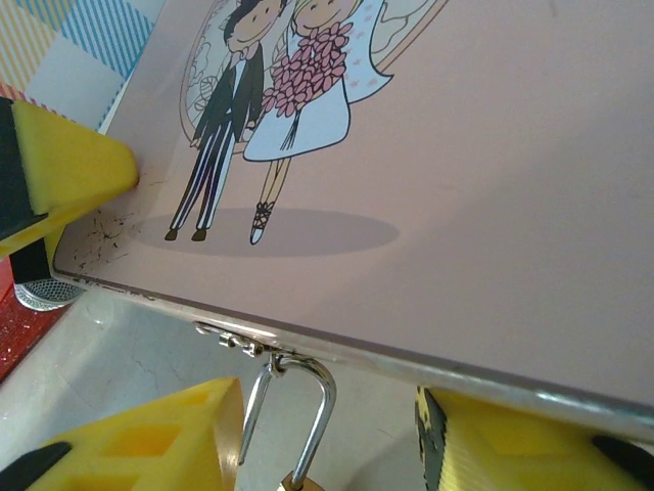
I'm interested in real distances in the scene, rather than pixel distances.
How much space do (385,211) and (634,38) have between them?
42 millimetres

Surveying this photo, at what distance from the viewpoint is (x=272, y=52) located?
4.58 inches

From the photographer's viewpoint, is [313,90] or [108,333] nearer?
[313,90]

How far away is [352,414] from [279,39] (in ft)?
0.440

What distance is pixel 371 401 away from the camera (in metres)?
0.153

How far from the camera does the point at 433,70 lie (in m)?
0.075

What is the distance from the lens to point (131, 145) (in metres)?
0.164

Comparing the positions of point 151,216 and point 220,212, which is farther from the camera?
point 151,216

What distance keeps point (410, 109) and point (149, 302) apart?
0.288 ft

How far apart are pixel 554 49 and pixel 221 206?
0.080 m

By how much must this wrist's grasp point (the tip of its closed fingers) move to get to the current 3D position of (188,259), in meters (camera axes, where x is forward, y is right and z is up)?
(0.016, -0.038, 0.032)

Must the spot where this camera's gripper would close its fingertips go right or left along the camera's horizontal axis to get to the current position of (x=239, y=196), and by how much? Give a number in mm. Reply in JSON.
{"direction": "left", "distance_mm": 23}

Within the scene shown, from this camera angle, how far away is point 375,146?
0.257ft

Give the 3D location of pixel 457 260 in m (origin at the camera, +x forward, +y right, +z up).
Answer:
(0.061, 0.021, -0.002)

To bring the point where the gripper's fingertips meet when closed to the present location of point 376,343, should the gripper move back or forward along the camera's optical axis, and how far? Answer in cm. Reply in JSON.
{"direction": "back", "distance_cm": 2.8}

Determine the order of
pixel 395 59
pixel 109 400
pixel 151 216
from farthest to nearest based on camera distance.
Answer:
1. pixel 109 400
2. pixel 151 216
3. pixel 395 59

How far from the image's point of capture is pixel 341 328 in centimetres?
7.0

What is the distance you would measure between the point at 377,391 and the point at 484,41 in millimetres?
124

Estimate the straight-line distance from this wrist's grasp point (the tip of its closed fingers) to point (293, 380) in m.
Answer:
0.091

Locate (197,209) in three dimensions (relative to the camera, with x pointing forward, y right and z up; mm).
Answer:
(114, -35, 11)

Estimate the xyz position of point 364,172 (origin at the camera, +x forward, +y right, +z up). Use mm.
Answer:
(78, 8, 14)

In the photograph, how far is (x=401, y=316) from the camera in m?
0.064

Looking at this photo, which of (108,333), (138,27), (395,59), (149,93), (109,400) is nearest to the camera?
(395,59)

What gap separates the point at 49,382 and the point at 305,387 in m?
0.276

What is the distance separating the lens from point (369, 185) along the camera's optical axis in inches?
3.00

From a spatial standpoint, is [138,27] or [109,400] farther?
[138,27]

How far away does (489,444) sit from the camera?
0.209 feet
